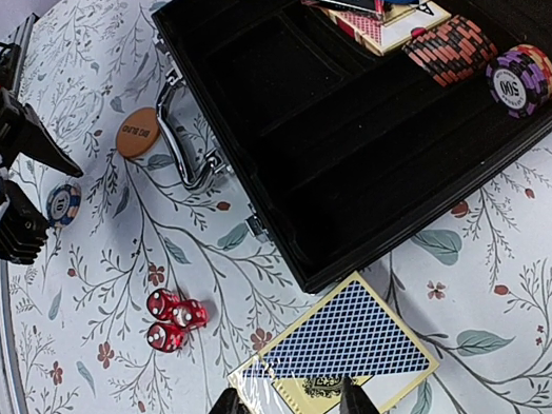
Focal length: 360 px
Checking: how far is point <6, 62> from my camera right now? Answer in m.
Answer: 0.470 m
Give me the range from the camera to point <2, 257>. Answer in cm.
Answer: 16.9 cm
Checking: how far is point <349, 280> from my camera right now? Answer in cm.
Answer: 17.5 cm
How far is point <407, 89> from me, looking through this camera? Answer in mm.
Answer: 215 mm
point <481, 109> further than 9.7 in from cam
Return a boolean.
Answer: False
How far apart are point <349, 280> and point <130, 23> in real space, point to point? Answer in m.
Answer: 0.388 m
